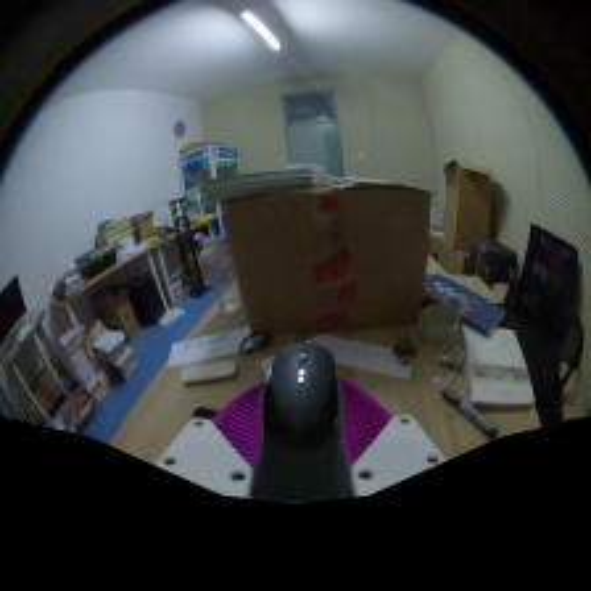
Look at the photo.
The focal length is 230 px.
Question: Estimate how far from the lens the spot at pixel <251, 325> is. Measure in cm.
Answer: ~52.2cm

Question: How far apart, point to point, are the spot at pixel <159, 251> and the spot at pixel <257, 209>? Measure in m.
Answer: ~2.280m

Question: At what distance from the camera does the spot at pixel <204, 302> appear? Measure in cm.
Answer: ~238.9cm

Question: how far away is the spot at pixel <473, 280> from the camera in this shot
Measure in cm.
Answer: ~126.0cm

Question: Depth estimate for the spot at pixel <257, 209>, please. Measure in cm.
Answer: ~40.0cm

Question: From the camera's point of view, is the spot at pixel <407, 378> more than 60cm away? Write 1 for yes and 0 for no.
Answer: 0

